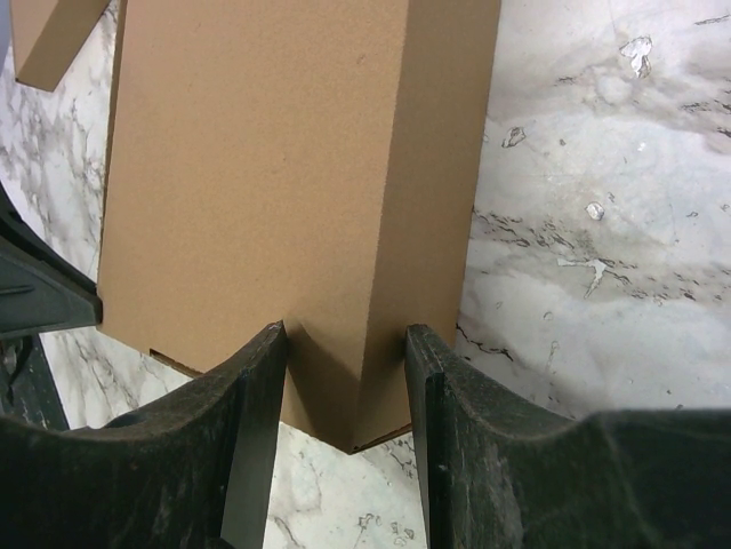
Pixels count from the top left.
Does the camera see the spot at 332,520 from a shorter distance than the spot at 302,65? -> No
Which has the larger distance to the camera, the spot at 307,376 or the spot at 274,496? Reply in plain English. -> The spot at 274,496, it's more distant.
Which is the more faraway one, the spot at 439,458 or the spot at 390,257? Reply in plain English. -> The spot at 390,257 is the farther one.
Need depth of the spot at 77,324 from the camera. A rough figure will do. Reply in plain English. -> It's about 0.23m away.
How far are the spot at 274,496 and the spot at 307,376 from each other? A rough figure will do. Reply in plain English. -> About 0.13m apart.
